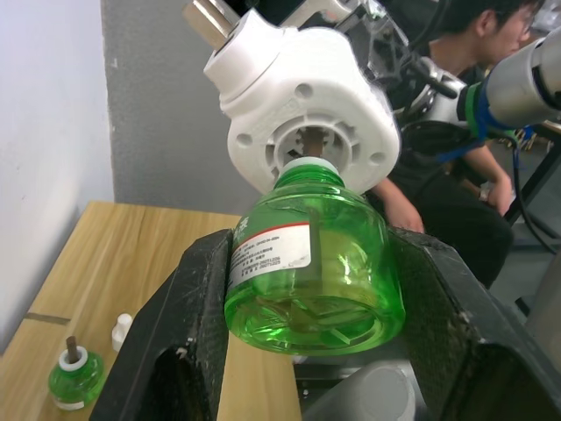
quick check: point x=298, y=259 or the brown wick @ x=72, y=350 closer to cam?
point x=298, y=259
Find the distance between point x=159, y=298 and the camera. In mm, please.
67
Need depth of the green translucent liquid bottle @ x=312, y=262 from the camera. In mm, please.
74
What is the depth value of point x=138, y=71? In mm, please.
630
